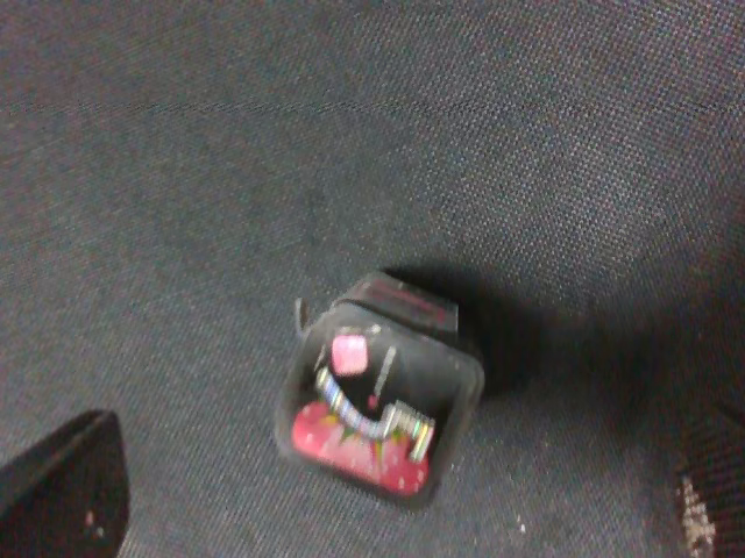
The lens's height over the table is 10.1 inches.
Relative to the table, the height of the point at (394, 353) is 3.1 inches.
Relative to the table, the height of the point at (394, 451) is 3.1 inches.
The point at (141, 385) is 0.0 inches above the table.
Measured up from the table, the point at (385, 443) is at 3.1 inches.
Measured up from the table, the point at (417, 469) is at 3.1 inches.
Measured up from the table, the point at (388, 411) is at 3.1 inches.
